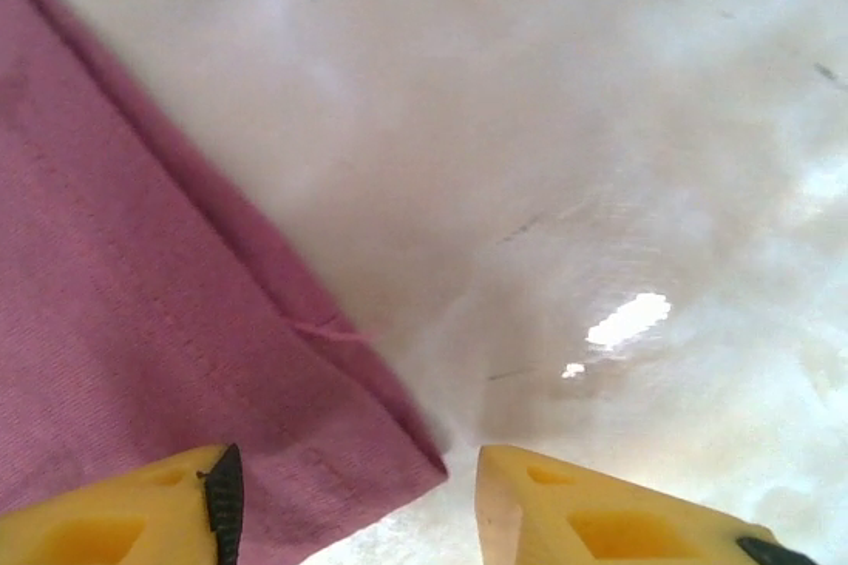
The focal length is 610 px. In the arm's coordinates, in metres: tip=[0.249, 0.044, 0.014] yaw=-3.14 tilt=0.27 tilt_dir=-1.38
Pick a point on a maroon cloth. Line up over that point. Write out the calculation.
Maroon cloth: at (84, 312)
Spot straight below the gripper: (359, 451)
Error right in the picture ≈ -0.044 m
Error up in the picture ≈ 0.023 m
Picture right, in the arm's axes = (cos(yaw), sin(yaw)) = (cos(-3.14), sin(-3.14)) = (-1.000, -0.002)
Picture up, in the arm's axes = (-sin(yaw), cos(yaw)) = (0.002, -1.000)
Move = error right * picture right + error up * picture up = -0.044 * (-1.000, -0.002) + 0.023 * (0.002, -1.000) = (0.044, -0.023) m
New position = tip + move = (0.249, 0.044) + (0.044, -0.023) = (0.293, 0.021) m
Distance to move = sqrt(0.044^2 + (-0.023)^2) = 0.050 m
Lined up before moving (within 0.02 m)? 0.050 >= 0.02, so no
